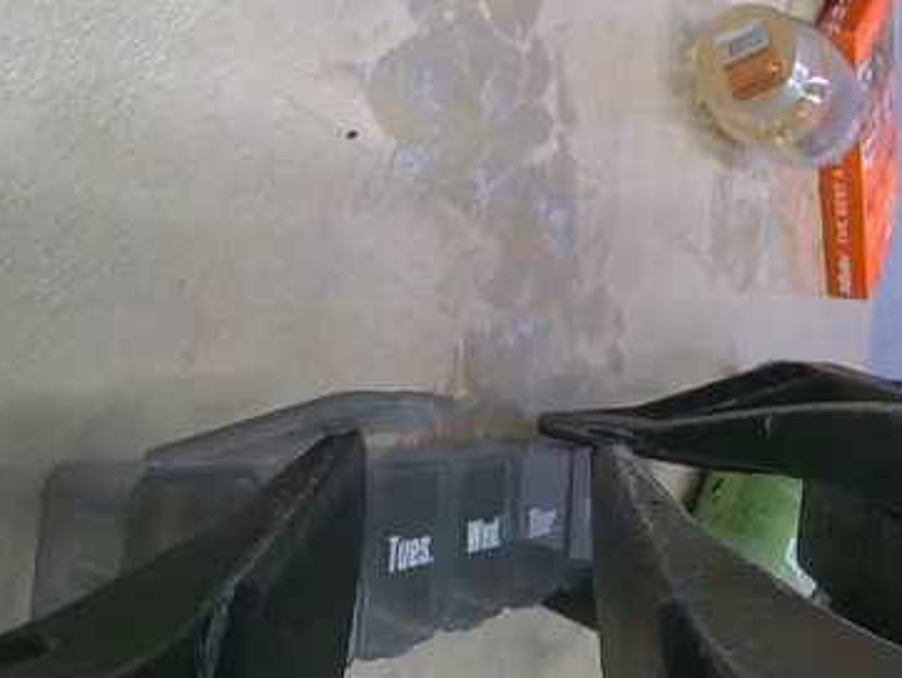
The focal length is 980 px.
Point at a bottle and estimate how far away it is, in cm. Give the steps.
Position in the image: (776, 85)
Endpoints: (751, 143), (810, 24)
Span in pixels = sqrt((810 - 751)**2 + (143 - 24)**2) = 133 px
Physical span ~ 4.7 cm
Depth = focal length * physical span / span in pixels = 980 * 4.7 / 133 = 34.6 cm
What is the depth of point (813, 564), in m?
0.272
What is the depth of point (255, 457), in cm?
17.2
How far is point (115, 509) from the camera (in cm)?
14.6
